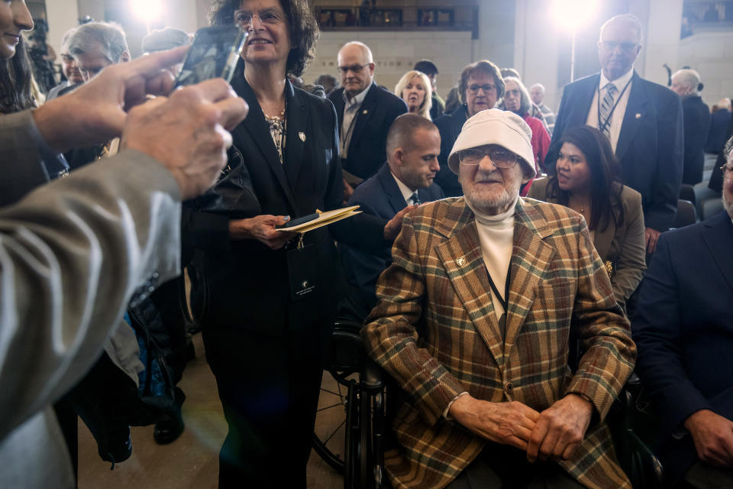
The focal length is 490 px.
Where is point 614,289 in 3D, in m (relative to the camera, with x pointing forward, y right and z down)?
(2.51, 1.27, 0.23)

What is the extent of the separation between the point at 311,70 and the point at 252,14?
12383 millimetres

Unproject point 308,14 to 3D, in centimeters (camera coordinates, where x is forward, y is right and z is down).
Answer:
(187, -22, -88)

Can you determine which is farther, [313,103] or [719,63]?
[719,63]

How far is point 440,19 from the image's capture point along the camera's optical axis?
1360 cm

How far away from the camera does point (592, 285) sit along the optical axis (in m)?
1.69

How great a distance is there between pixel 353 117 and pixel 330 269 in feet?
7.18

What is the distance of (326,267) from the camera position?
179 cm

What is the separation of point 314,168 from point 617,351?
1210mm

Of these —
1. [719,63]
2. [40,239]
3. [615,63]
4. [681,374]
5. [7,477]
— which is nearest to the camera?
[40,239]

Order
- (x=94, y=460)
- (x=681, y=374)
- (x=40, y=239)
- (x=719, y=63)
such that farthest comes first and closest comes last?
1. (x=719, y=63)
2. (x=94, y=460)
3. (x=681, y=374)
4. (x=40, y=239)

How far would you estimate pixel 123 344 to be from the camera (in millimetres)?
1382

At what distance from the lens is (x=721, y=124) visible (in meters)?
6.99

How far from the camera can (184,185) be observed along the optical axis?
0.62 metres

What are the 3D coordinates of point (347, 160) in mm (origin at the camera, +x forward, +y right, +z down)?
(3602, -144, -618)

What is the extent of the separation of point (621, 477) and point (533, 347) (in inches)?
18.0

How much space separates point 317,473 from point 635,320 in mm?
1636

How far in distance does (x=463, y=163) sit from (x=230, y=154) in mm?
888

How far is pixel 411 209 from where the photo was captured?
195 centimetres

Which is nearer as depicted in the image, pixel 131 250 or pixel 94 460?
pixel 131 250

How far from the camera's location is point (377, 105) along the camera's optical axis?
12.0 ft

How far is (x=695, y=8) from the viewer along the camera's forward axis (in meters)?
12.6

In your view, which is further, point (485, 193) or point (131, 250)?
point (485, 193)
